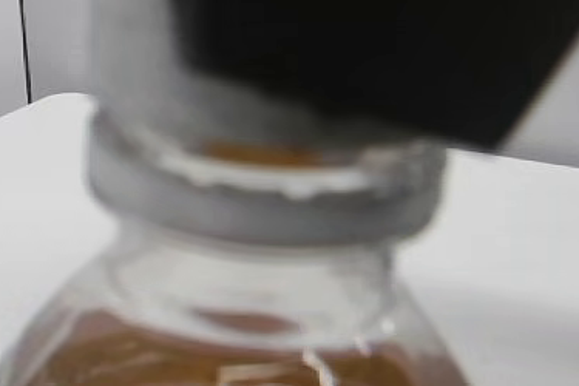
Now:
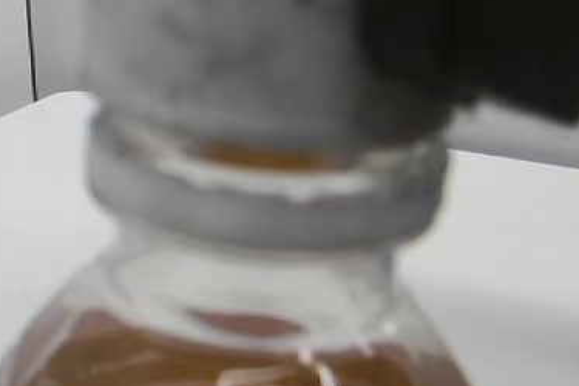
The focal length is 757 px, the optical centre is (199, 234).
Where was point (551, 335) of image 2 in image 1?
[548, 334]
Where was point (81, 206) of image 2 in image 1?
[78, 207]
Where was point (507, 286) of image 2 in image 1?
[504, 284]
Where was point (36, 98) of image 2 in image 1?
[31, 99]
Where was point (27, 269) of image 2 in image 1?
[24, 271]
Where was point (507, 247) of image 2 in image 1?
[503, 246]
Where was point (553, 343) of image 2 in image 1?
[550, 341]
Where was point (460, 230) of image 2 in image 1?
[457, 229]
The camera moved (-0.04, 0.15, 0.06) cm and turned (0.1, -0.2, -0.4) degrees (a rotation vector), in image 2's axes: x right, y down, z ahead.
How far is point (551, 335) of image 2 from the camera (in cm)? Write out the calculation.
Match in image 1: (548, 334)
Lens distortion: small
Without the rotation = (548, 334) rotated by (-0.1, 0.2, 0.4) degrees = (551, 338)
Shift in y = 338 - 335 = 3 px, too small to triangulate
Depth ≈ 38.9 cm
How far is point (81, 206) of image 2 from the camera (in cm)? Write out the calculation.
Match in image 1: (78, 207)
Lens distortion: small
Without the rotation = (78, 207) rotated by (-0.1, 0.2, 0.4) degrees = (81, 208)
Shift in y = 208 - 206 = 2 px, too small to triangulate
Depth ≈ 50.8 cm
